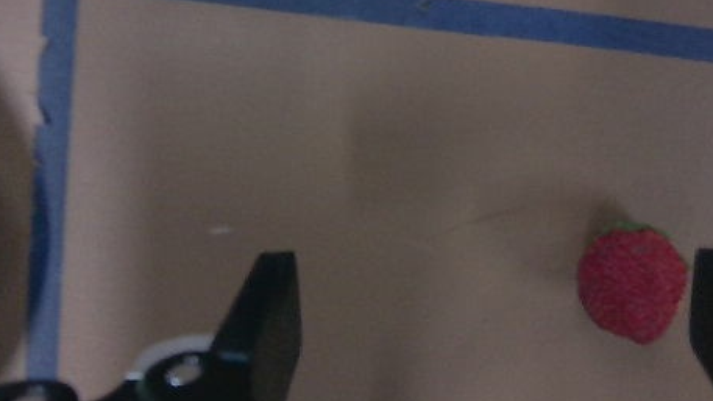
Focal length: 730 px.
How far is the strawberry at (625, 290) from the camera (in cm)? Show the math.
True size ≈ 3.2 cm
Opposite edges: (606, 330), (656, 229)
Size in pixels = sqrt((656 - 606)^2 + (330 - 229)^2) = 113 px
Distance from the camera = focal length * true size / size in pixels = 730 * 3.2 / 113 = 20.7 cm
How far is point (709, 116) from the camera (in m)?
0.219
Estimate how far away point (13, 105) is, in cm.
20.4
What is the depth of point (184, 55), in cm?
20.4
